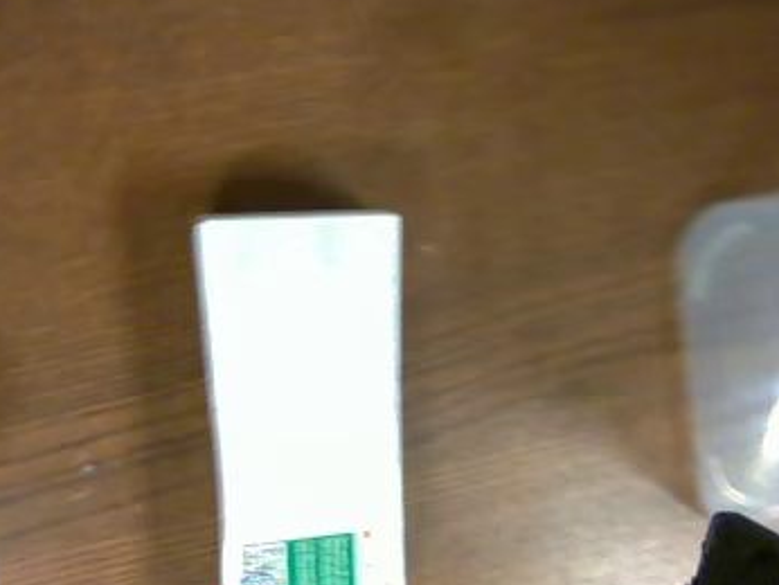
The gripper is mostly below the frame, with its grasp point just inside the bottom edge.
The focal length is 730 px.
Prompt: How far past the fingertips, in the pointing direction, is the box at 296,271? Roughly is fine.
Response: The forward offset of the box at 296,271 from the gripper's fingertips along the gripper's pointing direction is 10 cm.

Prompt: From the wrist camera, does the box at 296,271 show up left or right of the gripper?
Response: In the photo, the box at 296,271 is found to the left of the gripper.

